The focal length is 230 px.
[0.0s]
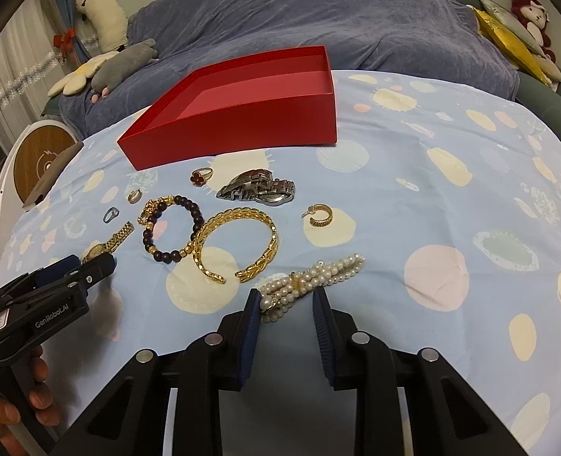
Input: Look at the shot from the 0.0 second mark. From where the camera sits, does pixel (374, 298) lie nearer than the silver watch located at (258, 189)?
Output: yes
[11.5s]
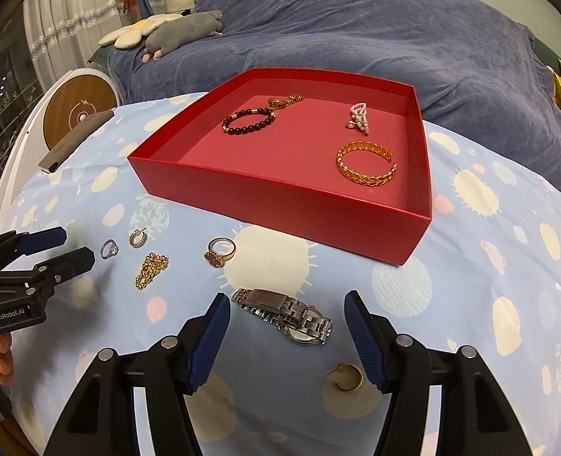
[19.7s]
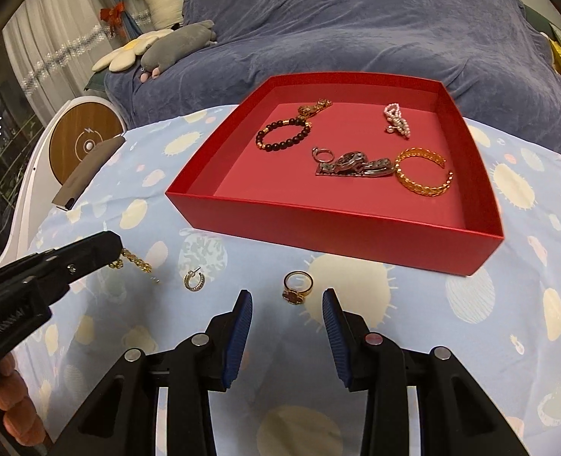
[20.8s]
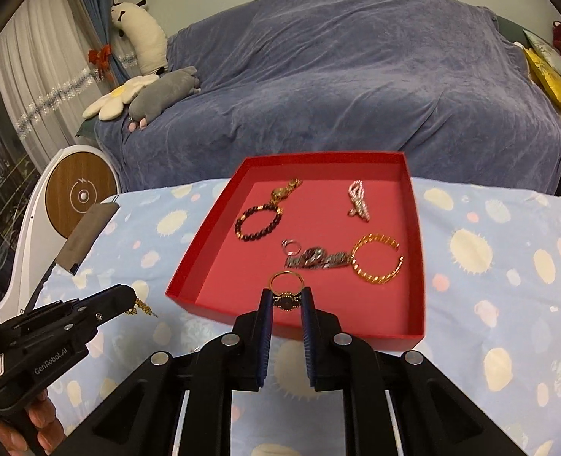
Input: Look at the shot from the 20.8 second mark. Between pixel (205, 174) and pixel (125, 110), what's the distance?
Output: approx. 672 millimetres
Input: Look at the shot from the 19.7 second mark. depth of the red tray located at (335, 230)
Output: approx. 137 millimetres
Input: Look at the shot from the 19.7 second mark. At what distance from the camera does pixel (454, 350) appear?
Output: approx. 103 millimetres
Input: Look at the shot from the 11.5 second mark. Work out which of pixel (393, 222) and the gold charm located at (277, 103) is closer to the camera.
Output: pixel (393, 222)
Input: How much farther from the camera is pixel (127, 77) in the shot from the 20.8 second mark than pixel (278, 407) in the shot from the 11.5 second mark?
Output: 1067 millimetres
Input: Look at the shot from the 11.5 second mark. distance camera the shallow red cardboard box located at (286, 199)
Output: approx. 138 millimetres
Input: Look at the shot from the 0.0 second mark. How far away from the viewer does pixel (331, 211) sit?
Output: approx. 158 millimetres
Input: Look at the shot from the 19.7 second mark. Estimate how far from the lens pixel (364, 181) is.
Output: approx. 196 millimetres
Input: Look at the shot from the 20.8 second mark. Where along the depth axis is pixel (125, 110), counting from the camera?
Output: approx. 950 millimetres
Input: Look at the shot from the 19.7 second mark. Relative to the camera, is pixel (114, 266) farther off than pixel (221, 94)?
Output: no
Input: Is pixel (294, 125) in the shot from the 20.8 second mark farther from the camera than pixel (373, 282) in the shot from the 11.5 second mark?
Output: yes
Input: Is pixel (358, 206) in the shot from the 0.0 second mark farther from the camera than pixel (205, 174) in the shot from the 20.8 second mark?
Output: no
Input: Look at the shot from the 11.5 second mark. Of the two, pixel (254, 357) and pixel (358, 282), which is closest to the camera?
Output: pixel (254, 357)
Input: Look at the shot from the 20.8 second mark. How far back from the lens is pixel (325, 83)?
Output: approx. 682 millimetres
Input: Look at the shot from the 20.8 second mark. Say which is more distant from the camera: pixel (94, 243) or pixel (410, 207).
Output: pixel (94, 243)
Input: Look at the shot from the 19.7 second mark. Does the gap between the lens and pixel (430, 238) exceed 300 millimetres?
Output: no
